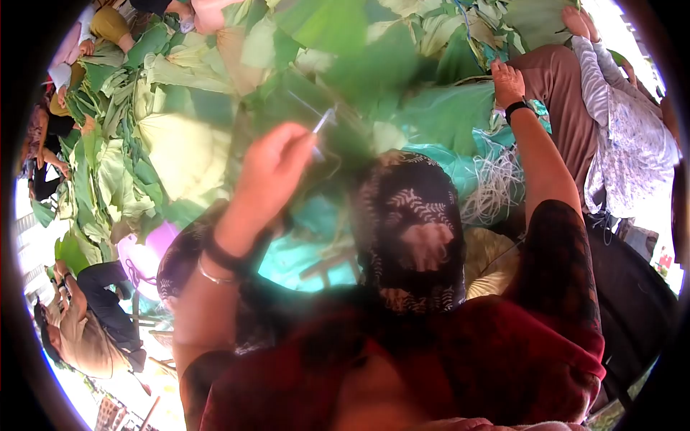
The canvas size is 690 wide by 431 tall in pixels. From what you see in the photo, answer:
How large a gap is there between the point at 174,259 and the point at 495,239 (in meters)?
0.80

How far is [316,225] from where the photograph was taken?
2.332ft

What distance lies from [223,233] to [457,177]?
2.309 ft

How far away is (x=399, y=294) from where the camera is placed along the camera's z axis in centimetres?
26.4

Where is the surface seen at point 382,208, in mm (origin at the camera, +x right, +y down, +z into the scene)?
(29, -6, 216)

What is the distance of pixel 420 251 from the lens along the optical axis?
0.22 m

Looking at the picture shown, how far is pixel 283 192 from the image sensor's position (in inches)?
8.47

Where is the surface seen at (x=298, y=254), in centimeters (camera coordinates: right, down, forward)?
(-19.4, 14.2, 75.7)

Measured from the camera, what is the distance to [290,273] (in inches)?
30.71

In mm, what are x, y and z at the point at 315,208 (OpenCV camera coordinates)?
(-118, -17, 681)

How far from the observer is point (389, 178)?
215 mm

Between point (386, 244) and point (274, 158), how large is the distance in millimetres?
150

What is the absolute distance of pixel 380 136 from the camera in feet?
2.12

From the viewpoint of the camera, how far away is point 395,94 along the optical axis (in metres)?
0.58

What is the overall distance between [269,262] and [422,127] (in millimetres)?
718

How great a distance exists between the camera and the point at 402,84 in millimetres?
559
